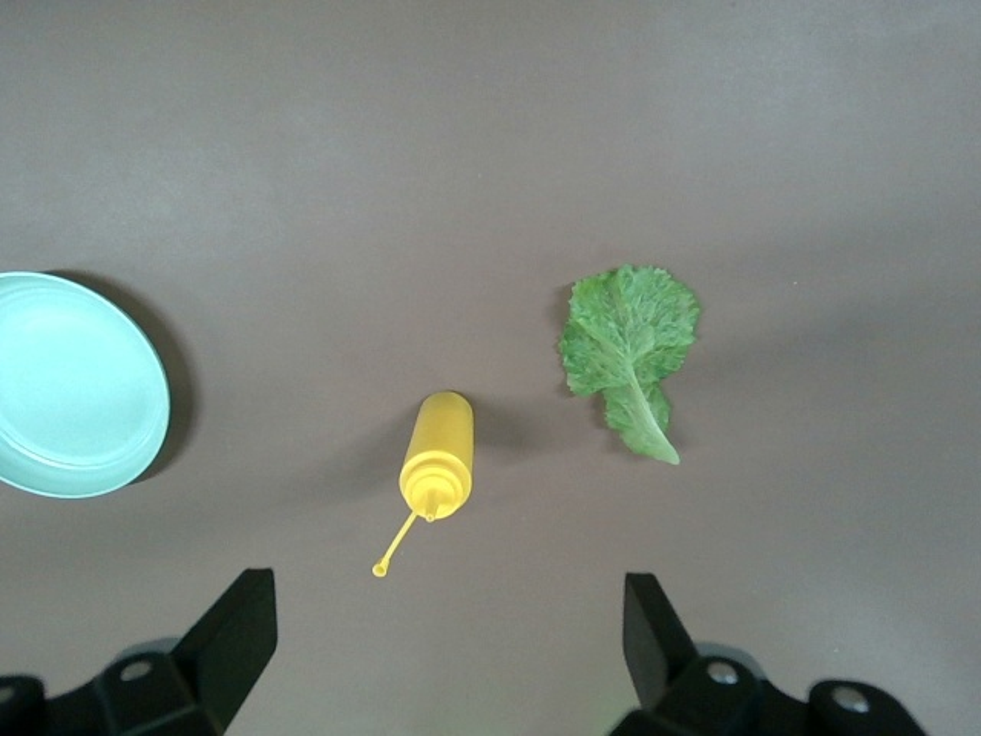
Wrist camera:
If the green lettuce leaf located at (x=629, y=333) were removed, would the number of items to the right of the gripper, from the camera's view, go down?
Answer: yes
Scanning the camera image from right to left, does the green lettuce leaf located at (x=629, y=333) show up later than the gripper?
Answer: no
